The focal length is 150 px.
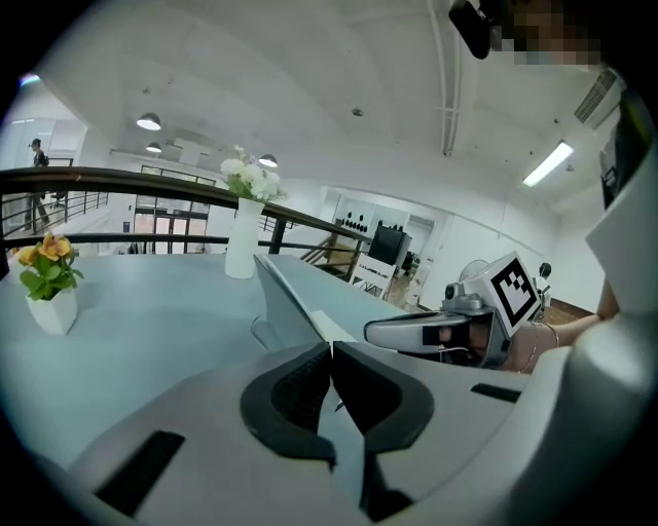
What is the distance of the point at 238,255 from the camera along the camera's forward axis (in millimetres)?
420

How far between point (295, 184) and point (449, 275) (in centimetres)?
504.2

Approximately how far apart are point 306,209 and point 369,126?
2.912m

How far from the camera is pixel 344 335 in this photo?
33.4cm

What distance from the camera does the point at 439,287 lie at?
2.876m

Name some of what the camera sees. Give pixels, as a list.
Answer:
- black railing (123, 176)

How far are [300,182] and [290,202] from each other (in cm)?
76.7

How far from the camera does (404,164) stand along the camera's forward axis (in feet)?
10.088

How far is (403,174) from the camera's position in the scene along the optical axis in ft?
10.242

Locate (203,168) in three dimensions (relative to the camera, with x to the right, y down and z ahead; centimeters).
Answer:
(-472.2, -355.6, 430.5)

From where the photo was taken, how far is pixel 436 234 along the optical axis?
397.6cm

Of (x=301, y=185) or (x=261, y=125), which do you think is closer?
(x=261, y=125)

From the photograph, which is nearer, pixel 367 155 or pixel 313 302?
pixel 313 302

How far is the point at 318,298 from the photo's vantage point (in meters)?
0.499

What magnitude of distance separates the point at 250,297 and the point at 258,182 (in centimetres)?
29.4

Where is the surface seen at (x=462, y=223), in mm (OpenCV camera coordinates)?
(2756, -842, 2598)

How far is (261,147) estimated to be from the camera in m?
4.232

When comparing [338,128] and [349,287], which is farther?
[338,128]
